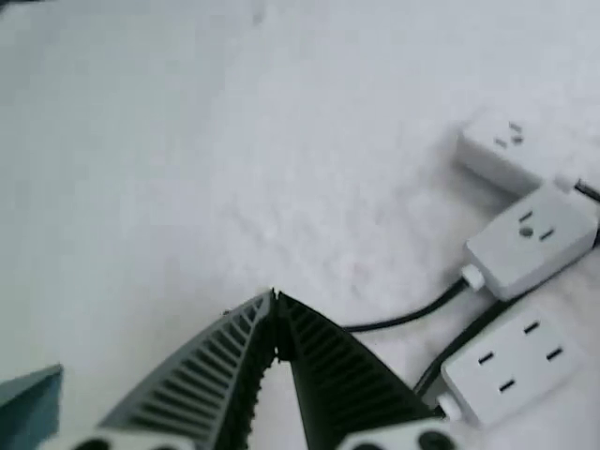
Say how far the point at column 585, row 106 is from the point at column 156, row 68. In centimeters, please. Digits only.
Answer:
31
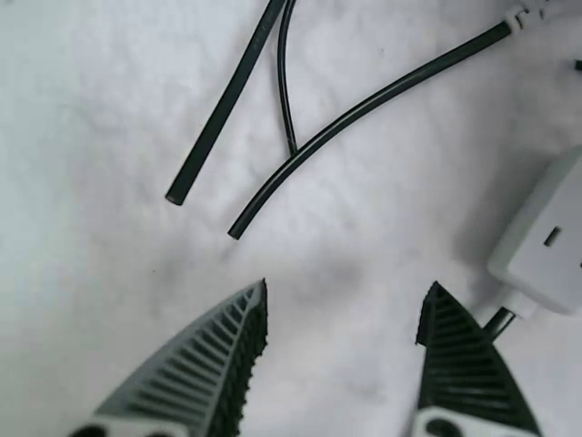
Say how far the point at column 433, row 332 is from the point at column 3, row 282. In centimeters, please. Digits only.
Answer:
18
